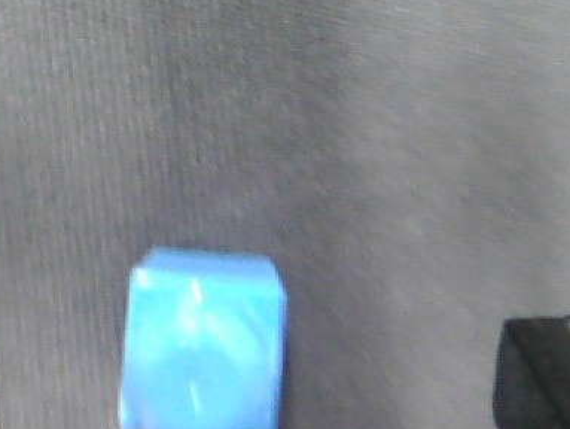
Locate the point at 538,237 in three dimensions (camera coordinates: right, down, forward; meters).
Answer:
(0.069, 0.006, 0.209)

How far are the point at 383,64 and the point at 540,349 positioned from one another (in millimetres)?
114

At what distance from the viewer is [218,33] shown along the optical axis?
195mm

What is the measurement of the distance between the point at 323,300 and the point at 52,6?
0.355ft

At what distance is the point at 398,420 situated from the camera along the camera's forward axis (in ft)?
0.682

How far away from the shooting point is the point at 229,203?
0.198 metres

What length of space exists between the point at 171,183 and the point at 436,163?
0.073 m

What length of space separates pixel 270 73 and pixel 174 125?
0.029m

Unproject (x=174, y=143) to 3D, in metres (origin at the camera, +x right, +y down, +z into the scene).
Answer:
(-0.030, -0.019, 0.196)

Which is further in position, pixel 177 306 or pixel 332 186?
pixel 332 186

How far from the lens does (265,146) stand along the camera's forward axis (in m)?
0.199

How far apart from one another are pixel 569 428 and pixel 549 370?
0.035 feet

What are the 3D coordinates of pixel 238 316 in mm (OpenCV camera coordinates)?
(-10, 22, 158)

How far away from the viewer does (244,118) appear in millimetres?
197

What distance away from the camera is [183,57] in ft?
0.638

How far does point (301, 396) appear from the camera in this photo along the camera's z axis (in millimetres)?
205

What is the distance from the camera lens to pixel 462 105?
20.5 centimetres

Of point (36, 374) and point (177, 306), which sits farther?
point (36, 374)

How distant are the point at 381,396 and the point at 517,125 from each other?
8.3 centimetres

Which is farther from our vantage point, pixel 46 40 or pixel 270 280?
pixel 46 40

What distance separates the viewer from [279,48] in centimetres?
19.7
